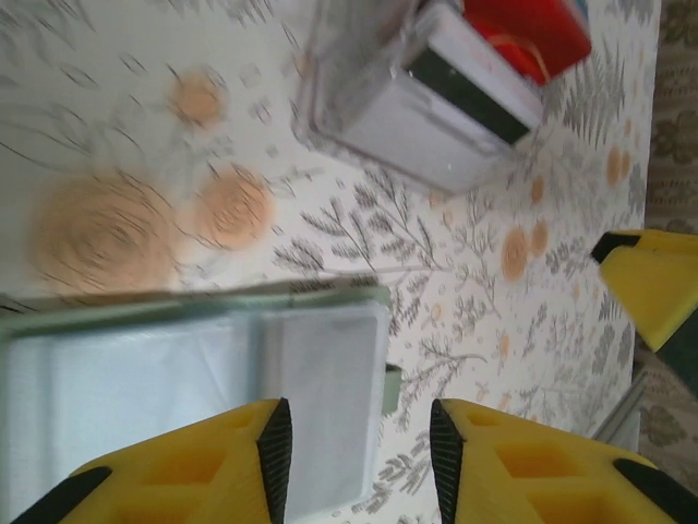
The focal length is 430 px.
Input: What is the direct line distance between the surface at [448, 419] and the surface at [35, 386]? [centimeters]
Output: Estimated: 11.4 centimeters.
Input: From the camera, how far is the surface at [519, 425]? [centimeters]
Output: I'd say 7.5 centimeters.
Input: How far from the camera would you say the surface at [98, 281] is? [centimeters]
Output: Estimated at 12.7 centimeters.
Input: So how far away from us is the surface at [35, 386] in this picture? [centimeters]
Output: It's about 11.8 centimeters away.
Input: Compute the depth of the surface at [370, 365] in camera coordinates. [centimeters]
Output: I'd say 19.0 centimeters.
Input: Depth of the surface at [448, 419] from the viewer? [centimeters]
Output: 7.9 centimeters, roughly.
Input: Say the depth of the surface at [304, 293]. [centimeters]
Output: Around 18.0 centimeters.
